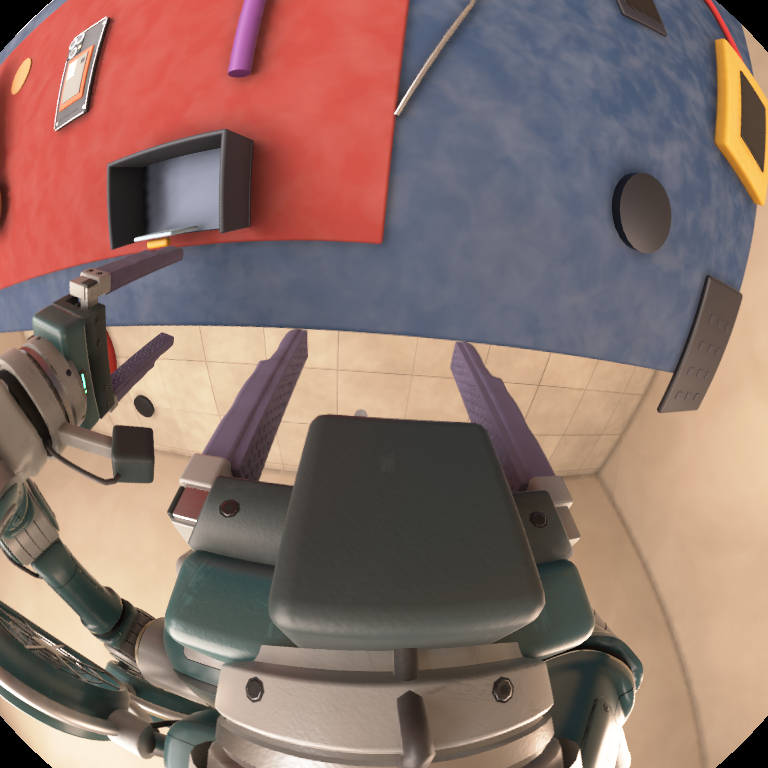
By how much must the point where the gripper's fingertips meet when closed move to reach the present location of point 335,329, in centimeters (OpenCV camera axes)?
(-5.1, -3.9, 15.8)

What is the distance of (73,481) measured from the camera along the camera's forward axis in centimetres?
111.1

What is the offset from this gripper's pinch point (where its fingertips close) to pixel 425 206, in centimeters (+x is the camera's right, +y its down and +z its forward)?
(4.1, -14.8, 8.7)

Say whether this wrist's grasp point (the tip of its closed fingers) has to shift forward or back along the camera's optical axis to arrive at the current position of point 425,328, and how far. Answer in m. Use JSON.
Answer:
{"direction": "forward", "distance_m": 0.156}

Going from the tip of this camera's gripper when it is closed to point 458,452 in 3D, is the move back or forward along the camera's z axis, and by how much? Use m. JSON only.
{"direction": "back", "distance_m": 0.122}

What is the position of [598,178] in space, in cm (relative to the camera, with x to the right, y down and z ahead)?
(23.4, -22.4, 22.2)

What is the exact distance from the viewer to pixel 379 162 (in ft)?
0.74

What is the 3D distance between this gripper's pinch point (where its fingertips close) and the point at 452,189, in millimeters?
194

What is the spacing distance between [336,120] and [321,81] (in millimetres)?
47

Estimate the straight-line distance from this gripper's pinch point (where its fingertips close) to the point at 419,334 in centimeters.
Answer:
17.0

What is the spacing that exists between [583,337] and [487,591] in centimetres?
39.5

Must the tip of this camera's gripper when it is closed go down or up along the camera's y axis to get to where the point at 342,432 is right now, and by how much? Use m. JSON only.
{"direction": "down", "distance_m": 0.027}

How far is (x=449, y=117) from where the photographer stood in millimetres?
204

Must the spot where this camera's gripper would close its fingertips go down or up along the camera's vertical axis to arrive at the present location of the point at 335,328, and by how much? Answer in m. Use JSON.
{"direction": "up", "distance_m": 0.040}

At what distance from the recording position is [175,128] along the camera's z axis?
0.18 meters

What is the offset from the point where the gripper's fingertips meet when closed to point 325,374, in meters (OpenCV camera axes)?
(-0.237, -0.019, 1.067)

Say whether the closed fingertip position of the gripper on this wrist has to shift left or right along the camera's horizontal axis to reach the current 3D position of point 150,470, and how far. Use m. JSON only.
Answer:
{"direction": "left", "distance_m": 0.116}

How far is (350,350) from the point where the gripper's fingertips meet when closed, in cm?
102.5

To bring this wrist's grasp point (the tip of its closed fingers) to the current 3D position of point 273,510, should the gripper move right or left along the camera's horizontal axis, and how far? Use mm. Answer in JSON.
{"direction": "left", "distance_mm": 21}

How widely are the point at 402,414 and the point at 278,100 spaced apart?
1247 mm
